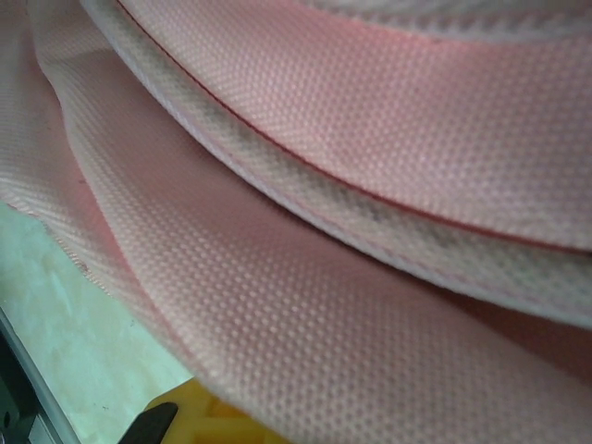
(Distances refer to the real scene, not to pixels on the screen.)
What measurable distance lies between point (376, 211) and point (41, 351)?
23.4cm

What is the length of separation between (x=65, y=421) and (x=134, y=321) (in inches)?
3.51

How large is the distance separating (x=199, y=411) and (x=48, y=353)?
19.6 cm

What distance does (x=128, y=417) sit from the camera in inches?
6.63

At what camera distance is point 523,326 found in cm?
6.2

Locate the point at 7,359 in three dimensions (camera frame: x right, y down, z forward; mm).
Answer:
(-181, 84, 226)

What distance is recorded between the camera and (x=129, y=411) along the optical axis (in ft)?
0.551

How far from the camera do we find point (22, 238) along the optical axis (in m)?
0.220

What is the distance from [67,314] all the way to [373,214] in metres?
0.197

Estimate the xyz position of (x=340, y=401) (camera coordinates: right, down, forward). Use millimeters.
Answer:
(6, 23, 48)

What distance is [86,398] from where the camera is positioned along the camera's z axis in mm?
186

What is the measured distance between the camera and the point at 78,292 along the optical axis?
0.618 ft

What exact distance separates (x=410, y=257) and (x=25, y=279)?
245 mm

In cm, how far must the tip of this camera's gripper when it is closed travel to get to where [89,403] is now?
15.1

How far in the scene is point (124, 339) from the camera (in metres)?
0.168

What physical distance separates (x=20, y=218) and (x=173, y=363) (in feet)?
0.492

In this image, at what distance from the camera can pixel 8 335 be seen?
234 mm

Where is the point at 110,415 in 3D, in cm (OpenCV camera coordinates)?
(-9.0, 9.2, 17.5)

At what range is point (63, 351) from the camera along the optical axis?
0.648 feet

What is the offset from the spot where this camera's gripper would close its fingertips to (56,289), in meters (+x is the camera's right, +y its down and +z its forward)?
(-0.134, 0.000, 0.107)
